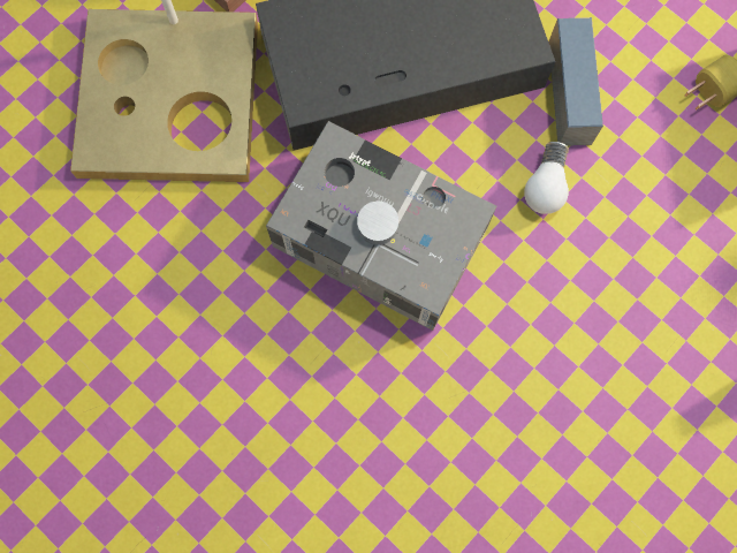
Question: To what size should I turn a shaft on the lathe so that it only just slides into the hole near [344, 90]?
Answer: approximately 9 millimetres

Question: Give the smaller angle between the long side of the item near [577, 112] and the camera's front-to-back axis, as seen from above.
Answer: approximately 3°

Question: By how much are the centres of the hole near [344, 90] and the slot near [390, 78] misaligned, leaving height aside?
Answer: approximately 33 millimetres

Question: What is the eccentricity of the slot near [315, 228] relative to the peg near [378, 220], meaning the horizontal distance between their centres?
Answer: approximately 41 millimetres

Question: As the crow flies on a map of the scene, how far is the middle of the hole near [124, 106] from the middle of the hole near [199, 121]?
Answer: approximately 56 millimetres

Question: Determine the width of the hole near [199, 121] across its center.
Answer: approximately 47 millimetres

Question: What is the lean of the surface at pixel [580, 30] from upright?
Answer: approximately 90°

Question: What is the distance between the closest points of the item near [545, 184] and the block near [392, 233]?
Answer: approximately 31 millimetres

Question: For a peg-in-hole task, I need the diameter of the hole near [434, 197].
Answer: approximately 15 millimetres

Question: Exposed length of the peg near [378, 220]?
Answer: approximately 10 millimetres

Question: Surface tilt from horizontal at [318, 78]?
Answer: approximately 0°

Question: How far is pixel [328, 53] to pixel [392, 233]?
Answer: approximately 146 millimetres

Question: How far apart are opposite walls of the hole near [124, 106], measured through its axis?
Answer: approximately 16 millimetres

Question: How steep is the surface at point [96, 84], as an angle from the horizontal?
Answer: approximately 0°

